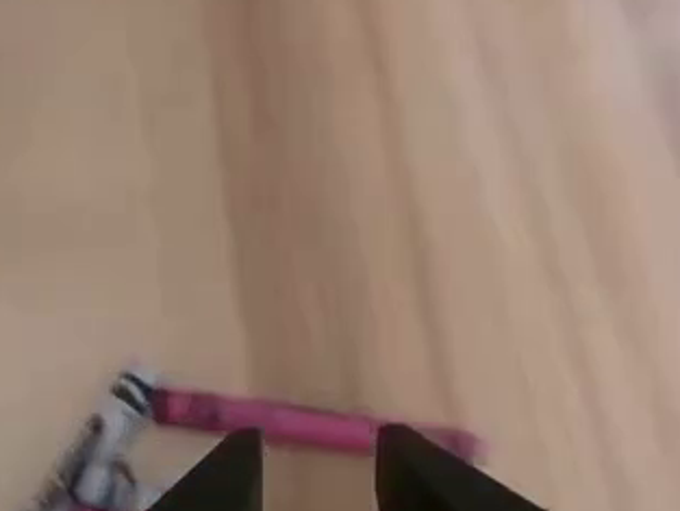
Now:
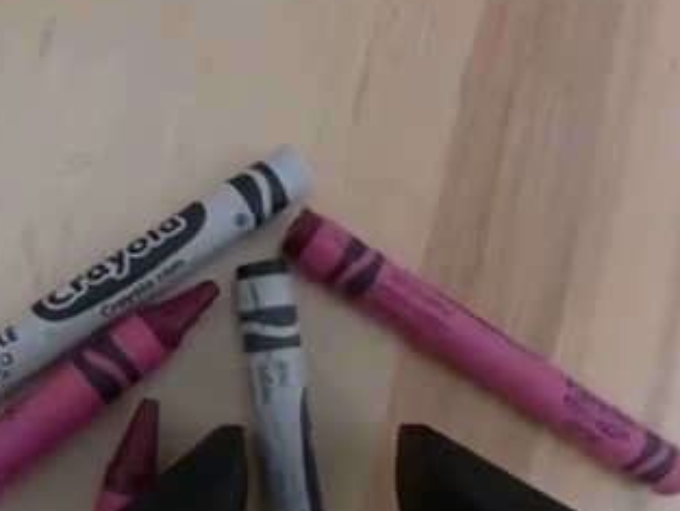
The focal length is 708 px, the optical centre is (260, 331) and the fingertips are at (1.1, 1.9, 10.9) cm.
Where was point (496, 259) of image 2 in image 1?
[302, 372]
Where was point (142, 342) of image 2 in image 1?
out of view
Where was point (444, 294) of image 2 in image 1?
[269, 401]
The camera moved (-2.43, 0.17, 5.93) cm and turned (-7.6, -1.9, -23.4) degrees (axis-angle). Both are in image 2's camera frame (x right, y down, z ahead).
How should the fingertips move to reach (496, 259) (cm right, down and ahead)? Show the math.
In image 1: (302, 372)
Lens distortion: small
With the camera's turn undone = (302, 372) rotated by (7.6, 1.9, 23.4) degrees = (324, 299)
Parallax in x = 324 − 496 = -172 px
Pixels from centre = 324 − 260 = 64 px
Depth = (focal length × move right − pixels from centre × move ahead) / parallax = (708 × (-2.43) − 64 × 5.93) / (-172) = (-1720.44 − 379.52) / (-172) = -2099.96 / (-172) = 12.2 cm
Right of the camera = (x − centre x) × depth / focal length = (496 − 260) × 12.2 / 708 = 4.1 cm
Down from the camera = (y − centre y) × depth / focal length = (259 − 331) × 12.2 / 708 = -1.2 cm
Offset = (right, down, depth) − fingertips = (4.1, -1.2, 12.2) − (1.1, 1.9, 10.9) = (3.0, -3.1, 1.3) cm
If I closed now, would that point be between the fingertips? no
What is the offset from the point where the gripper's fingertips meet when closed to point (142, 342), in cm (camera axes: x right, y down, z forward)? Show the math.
In image 1: out of view, so can't triangulate
Depth ≈ 9.9 cm
Right of the camera = (x − centre x) × depth / focal length = (142 − 260) × 9.9 / 708 = -1.7 cm
Down from the camera = (y − centre y) × depth / focal length = (342 − 331) × 9.9 / 708 = 0.2 cm
Offset = (right, down, depth) − fingertips = (-1.7, 0.2, 9.9) − (1.1, 1.9, 10.9) = (-2.8, -1.7, -1.0) cm
If I closed now, would that point be between the fingertips? no
